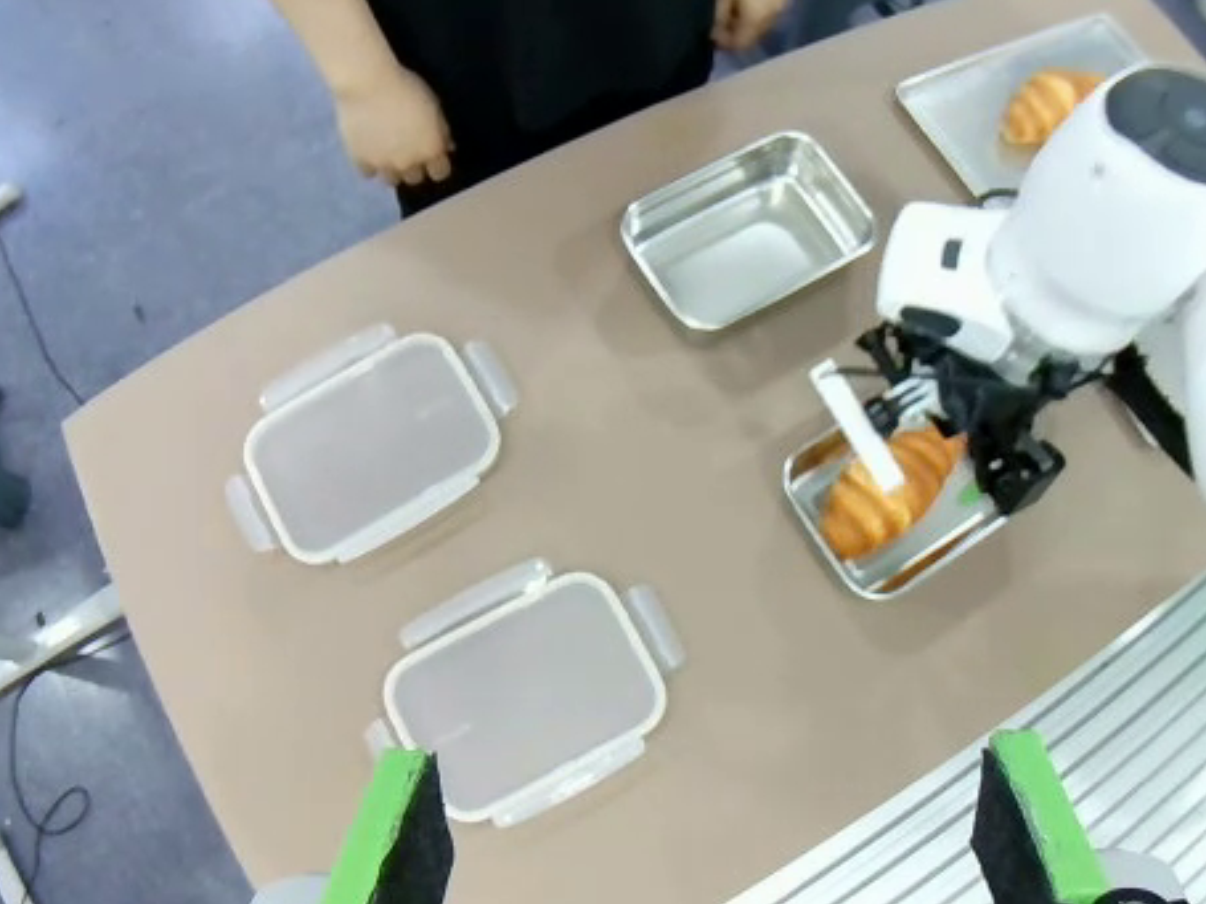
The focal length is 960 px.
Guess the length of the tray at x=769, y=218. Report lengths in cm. 18.3
